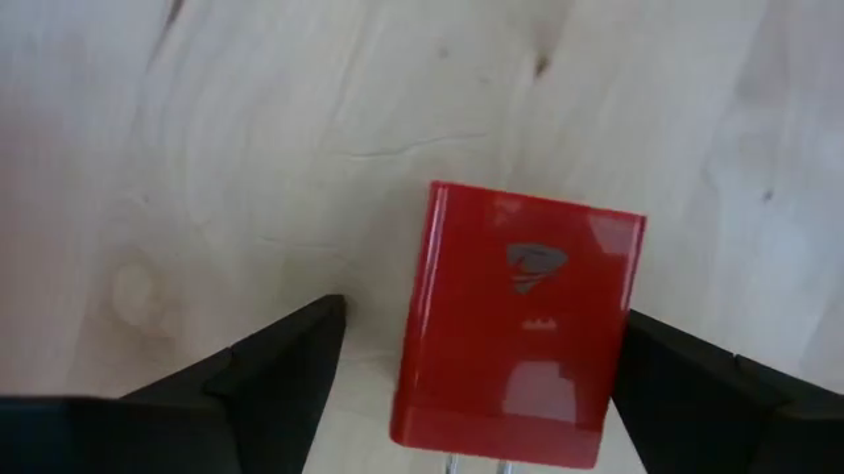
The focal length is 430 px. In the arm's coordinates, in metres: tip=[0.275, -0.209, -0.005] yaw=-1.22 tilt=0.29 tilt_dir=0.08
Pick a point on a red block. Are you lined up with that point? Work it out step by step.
Red block: at (520, 328)
Going straight down, the gripper lands at: (465, 315)
Gap right in the picture ≈ 0.007 m
Gap up in the picture ≈ 0.003 m
Picture right, in the arm's axes = (cos(yaw), sin(yaw)) = (cos(-1.22), sin(-1.22)) = (0.344, -0.939)
Picture up, in the arm's axes = (-sin(yaw), cos(yaw)) = (0.939, 0.344)
Move = gap right * picture right + gap up * picture up = 0.007 * (0.344, -0.939) + 0.003 * (0.939, 0.344) = (0.005, -0.006) m
Goal = tip + move = (0.275, -0.209) + (0.005, -0.006) = (0.280, -0.215) m
Length of the move = sqrt(0.005^2 + (-0.006)^2) = 0.008 m
Lined up (within 0.02 m)? 0.008 < 0.02, so yes
